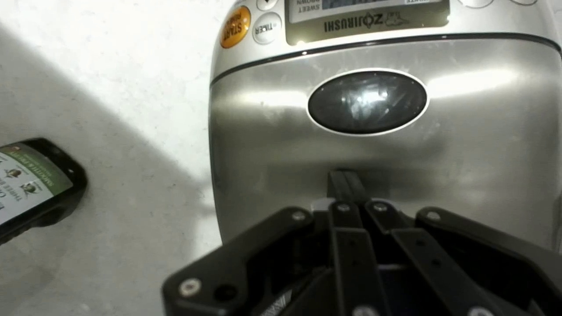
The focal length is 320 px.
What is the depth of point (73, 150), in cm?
45.8
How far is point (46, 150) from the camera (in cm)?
44.2
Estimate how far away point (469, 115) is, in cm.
15.9
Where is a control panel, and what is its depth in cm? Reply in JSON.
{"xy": [373, 24], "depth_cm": 16.6}
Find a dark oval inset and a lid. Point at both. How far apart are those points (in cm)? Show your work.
Dark oval inset: at (368, 102), depth ≈ 16.4 cm
Lid: at (268, 162), depth ≈ 18.9 cm
Gap in the image plane ≈ 6.1 cm
Depth gap = 18.9 - 16.4 = 2.5 cm
Total distance = sqrt(gap in the image plane^2 + depth gap^2) = sqrt(6.1^2 + 2.5^2) = 6.6 cm
